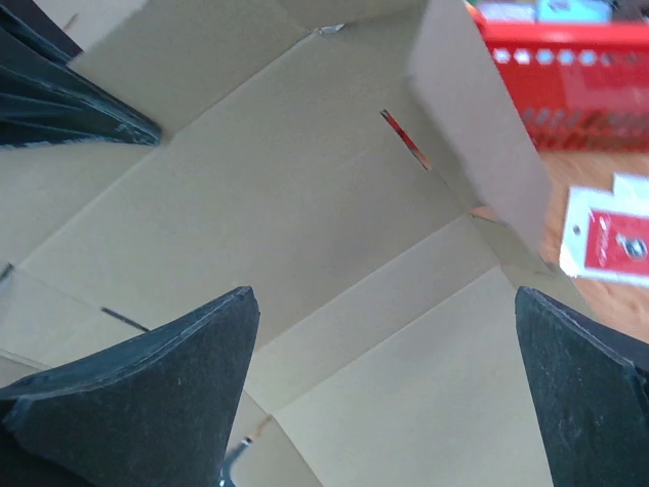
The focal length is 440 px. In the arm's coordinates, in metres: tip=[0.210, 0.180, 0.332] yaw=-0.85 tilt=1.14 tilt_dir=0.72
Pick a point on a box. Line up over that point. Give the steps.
Box: pixel (283, 200)
Where the gripper would land: (383, 338)
Gap right in the picture ≈ -0.063 m
Gap up in the picture ≈ 0.082 m
Picture right, in the arm's axes = (cos(yaw), sin(yaw)) = (cos(-0.85), sin(-0.85)) = (0.660, -0.751)
Picture up, in the arm's axes = (-sin(yaw), cos(yaw)) = (0.751, 0.660)
Move = gap right × picture right + gap up × picture up = -0.063 × (0.660, -0.751) + 0.082 × (0.751, 0.660) = (0.020, 0.101) m
Target = tip + move = (0.210, 0.180) + (0.020, 0.101) = (0.230, 0.281) m
Distance to move = √(0.020² + 0.101²) = 0.103 m
Already lined up (within 0.02 m)? 0.103 ≥ 0.02, so no
